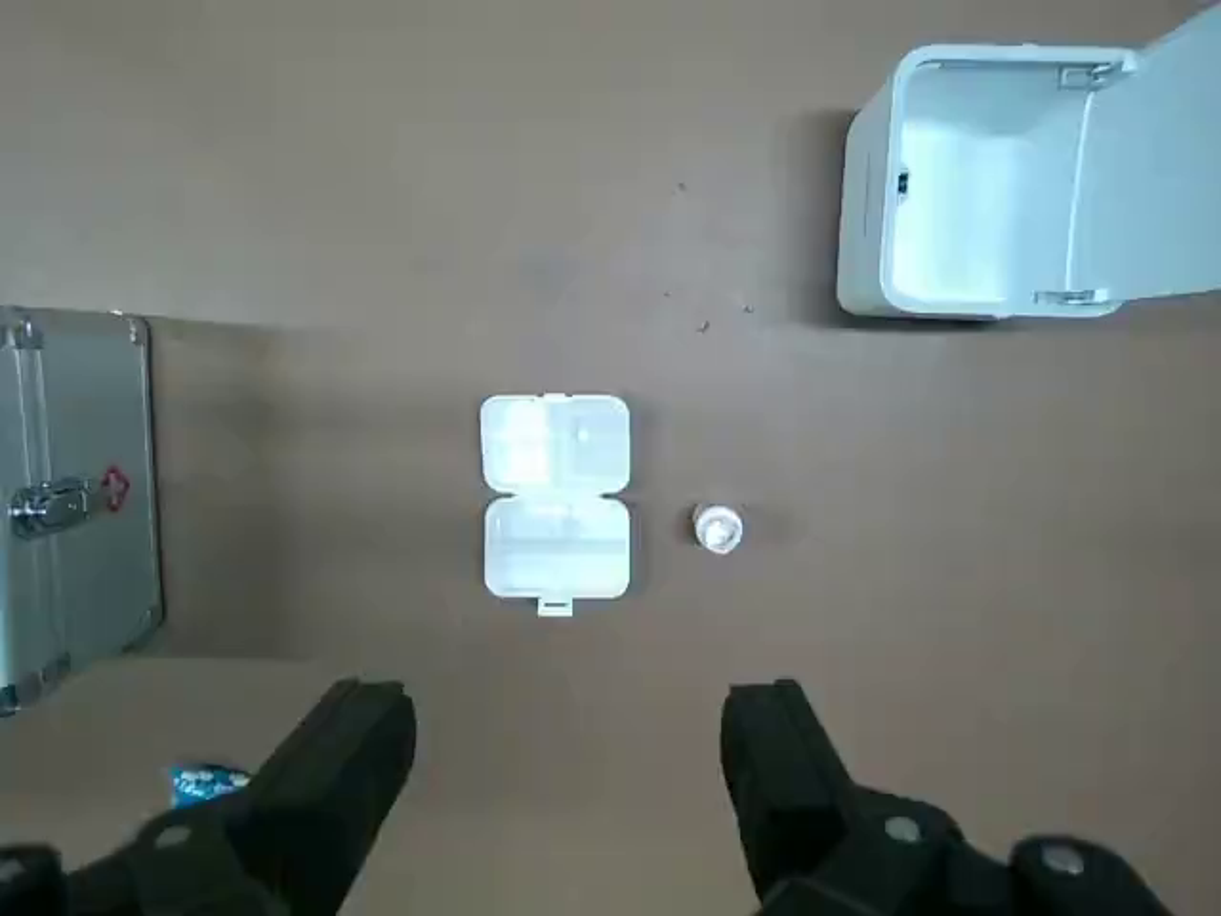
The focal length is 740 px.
> what is distance between the small white medicine bottle near 720,533 and the white hinged medicine box near 556,500
In mm, please. No need to be exact. Leave out the unit.
126
> Give your best guess for how wide the small white medicine bottle near 720,533 is. In mm, please. No need to be exact. Leave out the unit.
36
> how far away is the small white medicine bottle near 720,533 from the camera in this shot
In mm, please. No need to be exact. Leave out the unit.
530
> Along the viewing direction, how far away is the white hinged medicine box near 556,500? In mm, please. No need to be exact. Leave out the unit.
562
